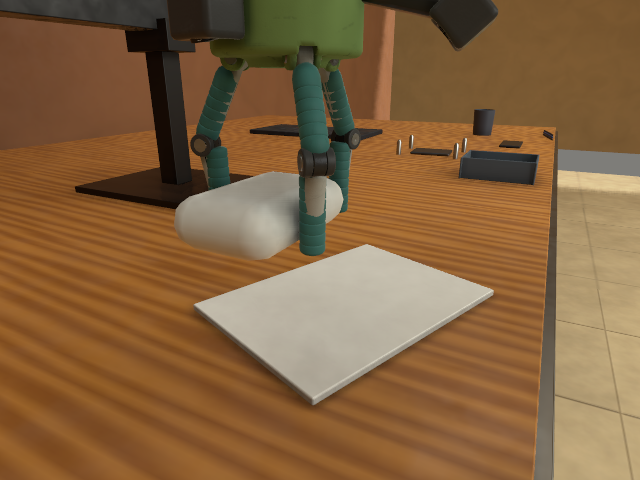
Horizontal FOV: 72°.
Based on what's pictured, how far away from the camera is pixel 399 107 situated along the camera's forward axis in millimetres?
8023

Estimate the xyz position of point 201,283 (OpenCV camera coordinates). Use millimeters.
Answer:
(-153, 56, 566)

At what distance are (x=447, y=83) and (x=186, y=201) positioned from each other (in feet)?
26.54

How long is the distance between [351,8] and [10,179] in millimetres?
1243

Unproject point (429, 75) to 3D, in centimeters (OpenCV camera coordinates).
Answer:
(190.4, -286.0, 761.7)

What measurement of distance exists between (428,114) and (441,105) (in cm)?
26.8

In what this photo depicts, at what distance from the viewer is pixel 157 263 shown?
0.63 metres

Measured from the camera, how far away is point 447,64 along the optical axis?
7.43 m

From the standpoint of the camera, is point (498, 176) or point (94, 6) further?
point (498, 176)

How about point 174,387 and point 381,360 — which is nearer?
point 174,387

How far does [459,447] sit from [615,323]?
2.21 meters

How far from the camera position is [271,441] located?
320mm

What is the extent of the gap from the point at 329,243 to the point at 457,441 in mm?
415

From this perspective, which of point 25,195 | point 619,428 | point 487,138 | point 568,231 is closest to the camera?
point 25,195

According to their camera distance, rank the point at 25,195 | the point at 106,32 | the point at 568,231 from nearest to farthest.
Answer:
the point at 25,195 < the point at 106,32 < the point at 568,231

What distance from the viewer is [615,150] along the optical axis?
265.07 inches

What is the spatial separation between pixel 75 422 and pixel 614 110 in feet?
26.38

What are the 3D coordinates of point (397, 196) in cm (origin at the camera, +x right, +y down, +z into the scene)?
(17.3, -9.7, 97.5)

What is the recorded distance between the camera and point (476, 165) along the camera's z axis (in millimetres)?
1121

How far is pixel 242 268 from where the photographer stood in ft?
2.00

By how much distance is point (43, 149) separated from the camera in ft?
5.31

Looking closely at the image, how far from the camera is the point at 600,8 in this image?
20.628 ft

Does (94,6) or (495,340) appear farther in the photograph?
(94,6)
